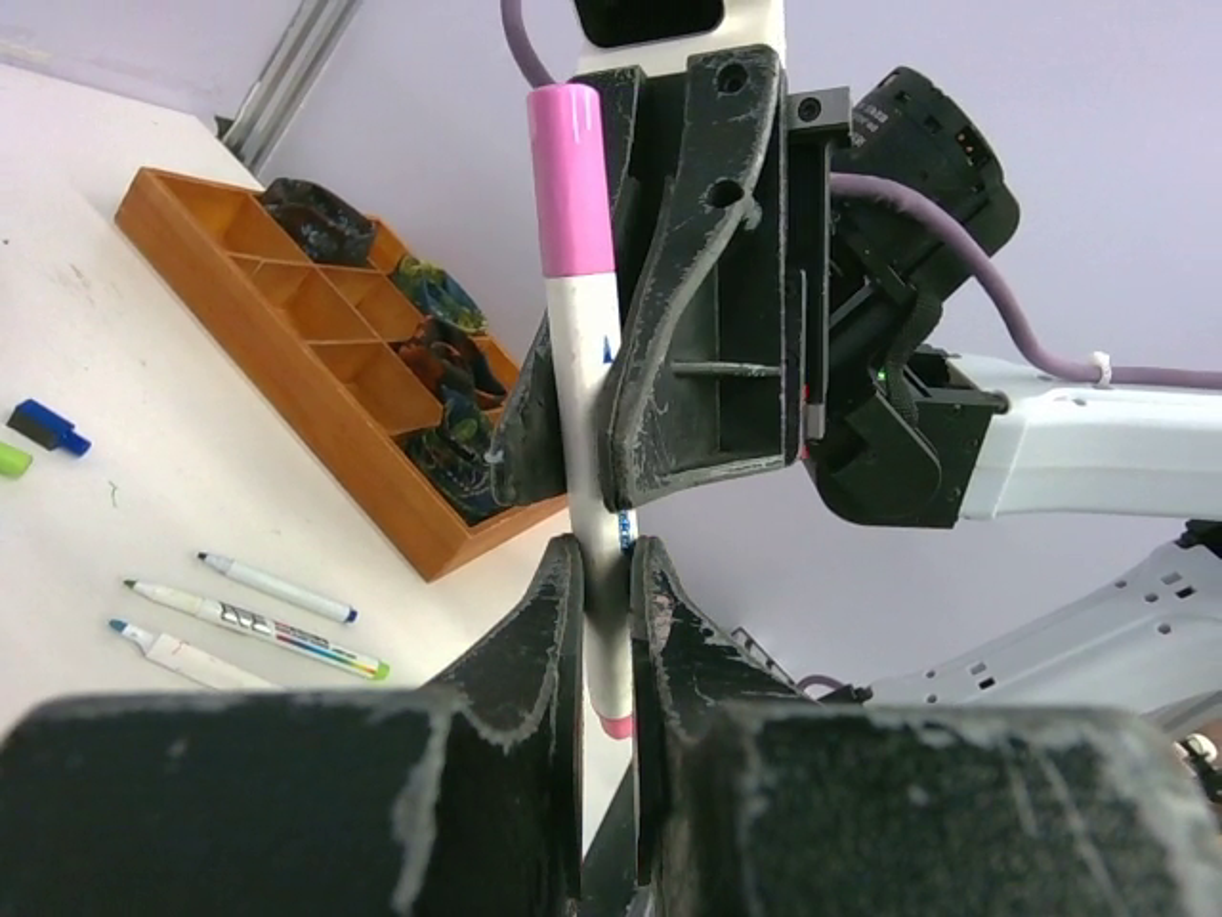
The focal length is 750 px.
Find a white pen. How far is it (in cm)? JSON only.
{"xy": [566, 115], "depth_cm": 11.8}
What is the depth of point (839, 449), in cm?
27.4
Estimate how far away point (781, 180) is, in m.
0.179
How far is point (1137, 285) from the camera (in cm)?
59.5
